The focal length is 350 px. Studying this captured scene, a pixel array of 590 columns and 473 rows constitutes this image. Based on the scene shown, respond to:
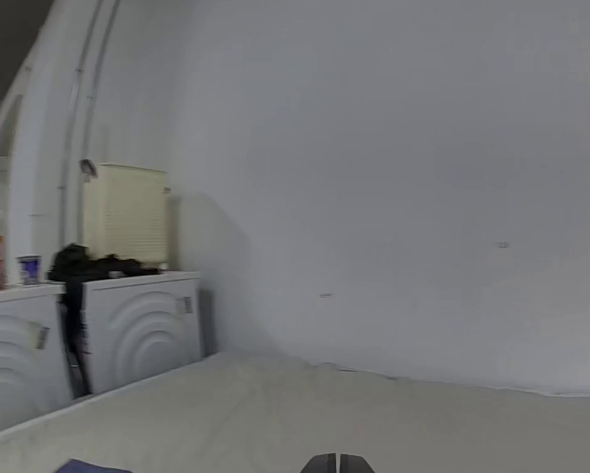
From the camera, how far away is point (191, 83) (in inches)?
73.38

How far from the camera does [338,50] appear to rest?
1.349 m

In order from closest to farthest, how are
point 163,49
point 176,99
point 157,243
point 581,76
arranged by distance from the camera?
point 581,76 → point 157,243 → point 176,99 → point 163,49

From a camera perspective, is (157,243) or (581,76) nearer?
(581,76)

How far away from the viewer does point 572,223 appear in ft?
2.790

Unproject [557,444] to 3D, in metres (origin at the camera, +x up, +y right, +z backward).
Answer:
(-0.425, 0.561, -0.497)

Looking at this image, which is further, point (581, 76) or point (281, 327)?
point (281, 327)

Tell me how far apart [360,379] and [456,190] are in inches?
27.79

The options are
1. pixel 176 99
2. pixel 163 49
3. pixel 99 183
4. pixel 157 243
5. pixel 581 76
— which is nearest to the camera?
pixel 581 76

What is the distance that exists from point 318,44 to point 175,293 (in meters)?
1.228

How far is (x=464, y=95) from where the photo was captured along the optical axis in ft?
3.498

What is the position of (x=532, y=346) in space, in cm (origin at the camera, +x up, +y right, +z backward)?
(-32.4, 75.3, -88.2)

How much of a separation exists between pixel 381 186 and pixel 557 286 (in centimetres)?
68.9

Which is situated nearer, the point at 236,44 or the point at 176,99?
the point at 236,44

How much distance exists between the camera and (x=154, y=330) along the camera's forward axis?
1.307 metres

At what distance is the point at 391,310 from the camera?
1.163 meters

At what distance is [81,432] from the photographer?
0.649 metres

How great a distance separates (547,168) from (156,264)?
1.671 m

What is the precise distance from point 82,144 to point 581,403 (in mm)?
2690

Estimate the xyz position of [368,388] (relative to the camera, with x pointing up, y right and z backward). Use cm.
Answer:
(-45.4, 21.6, -95.5)

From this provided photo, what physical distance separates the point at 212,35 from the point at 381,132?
1.268 meters

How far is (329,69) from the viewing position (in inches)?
53.77

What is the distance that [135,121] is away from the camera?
2.146m
